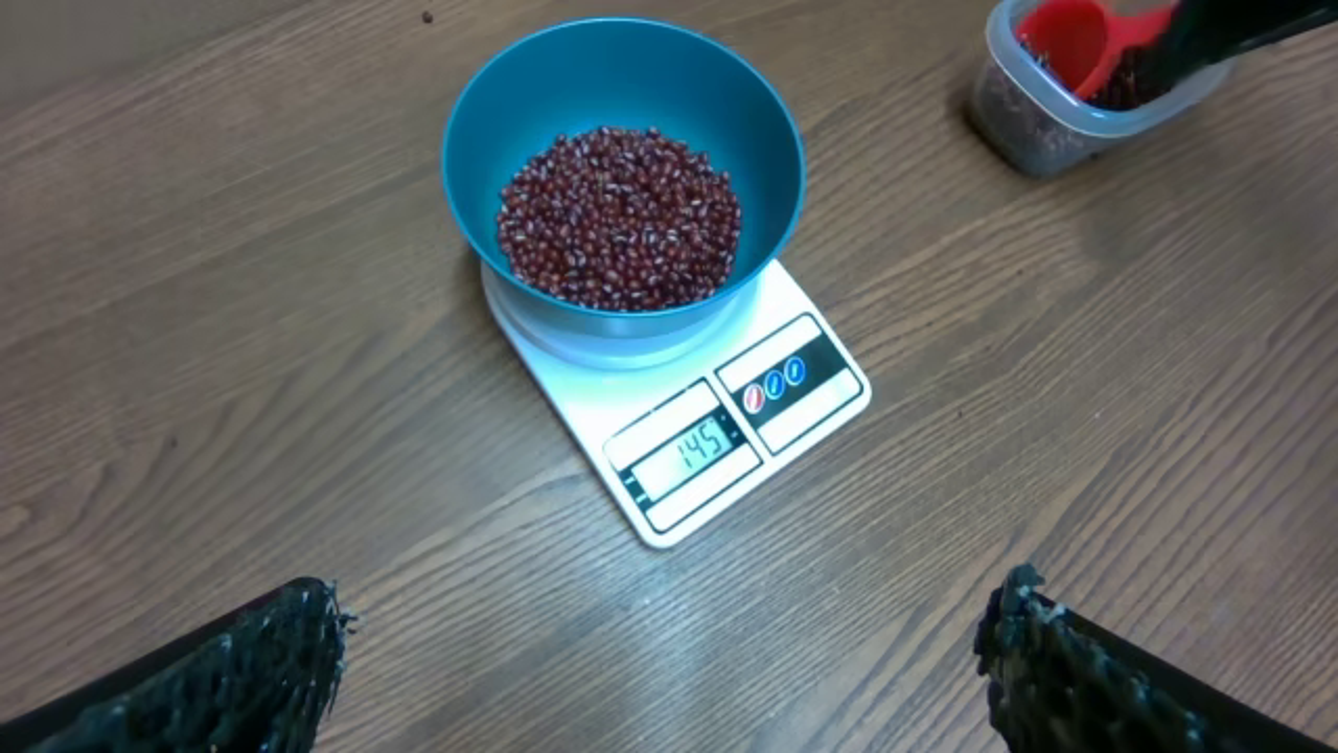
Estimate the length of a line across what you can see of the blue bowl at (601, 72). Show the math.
Physical span ≈ 16.2 cm
Opposite edges: (506, 51), (741, 286)
Span in the image = √((741 - 506)² + (286 - 51)²) = 332 px
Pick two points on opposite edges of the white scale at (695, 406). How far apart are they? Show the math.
Physical span ≈ 15.0 cm
Opposite edges: (562, 416), (783, 269)
Span in the image = √((783 - 562)² + (416 - 269)²) = 265 px
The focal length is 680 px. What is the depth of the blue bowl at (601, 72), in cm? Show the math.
Depth = focal length × physical span / span in the image = 680 × 16.2 / 332 = 33.2 cm
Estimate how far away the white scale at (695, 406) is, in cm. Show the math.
Depth = focal length × physical span / span in the image = 680 × 15.0 / 265 = 38.5 cm
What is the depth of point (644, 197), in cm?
35.8
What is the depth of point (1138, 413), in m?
0.404
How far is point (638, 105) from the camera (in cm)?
37.4
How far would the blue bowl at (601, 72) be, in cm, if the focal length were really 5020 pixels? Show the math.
Depth = focal length × physical span / span in the image = 5020 × 16.2 / 332 = 245.0 cm
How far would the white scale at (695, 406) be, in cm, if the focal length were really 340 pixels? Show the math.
Depth = focal length × physical span / span in the image = 340 × 15.0 / 265 = 19.2 cm
